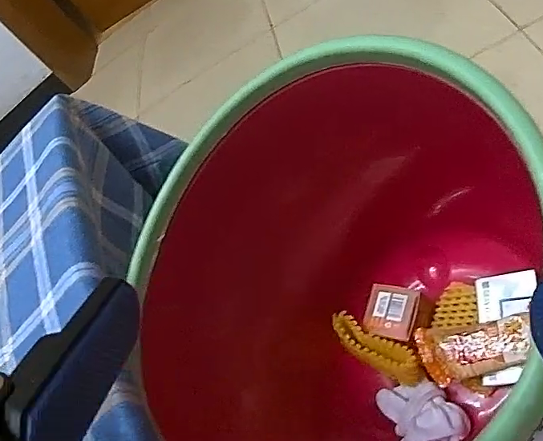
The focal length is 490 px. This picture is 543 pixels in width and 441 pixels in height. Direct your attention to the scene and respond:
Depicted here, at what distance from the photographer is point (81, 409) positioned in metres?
0.091

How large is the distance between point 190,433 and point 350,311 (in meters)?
0.207

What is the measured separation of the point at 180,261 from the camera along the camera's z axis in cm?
31.3

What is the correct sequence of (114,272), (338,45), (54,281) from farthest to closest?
(114,272)
(54,281)
(338,45)

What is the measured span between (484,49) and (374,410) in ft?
2.515

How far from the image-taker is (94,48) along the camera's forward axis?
1.964 meters

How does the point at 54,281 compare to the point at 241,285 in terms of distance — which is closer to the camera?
the point at 54,281

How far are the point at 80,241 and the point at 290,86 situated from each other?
0.516 feet

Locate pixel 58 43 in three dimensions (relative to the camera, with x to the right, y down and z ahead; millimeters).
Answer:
(-886, -676, 1777)

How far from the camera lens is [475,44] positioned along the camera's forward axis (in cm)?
88.9

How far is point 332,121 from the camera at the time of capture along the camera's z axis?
29.4cm

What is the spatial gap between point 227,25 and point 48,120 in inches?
46.29

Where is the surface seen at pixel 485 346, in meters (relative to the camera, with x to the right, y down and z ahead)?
(0.153, 0.098, 0.331)

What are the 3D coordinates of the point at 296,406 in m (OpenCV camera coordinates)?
(0.016, 0.144, 0.363)

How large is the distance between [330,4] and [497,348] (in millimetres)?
1122

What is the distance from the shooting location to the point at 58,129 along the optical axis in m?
0.388

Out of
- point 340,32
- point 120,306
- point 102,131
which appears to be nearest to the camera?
point 120,306

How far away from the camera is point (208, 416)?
0.949 feet

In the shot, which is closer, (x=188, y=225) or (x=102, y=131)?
(x=188, y=225)

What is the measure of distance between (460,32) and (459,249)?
0.711 m

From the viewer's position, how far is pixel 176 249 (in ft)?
1.018

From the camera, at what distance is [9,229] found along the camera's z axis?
348mm

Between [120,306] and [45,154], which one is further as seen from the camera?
[45,154]
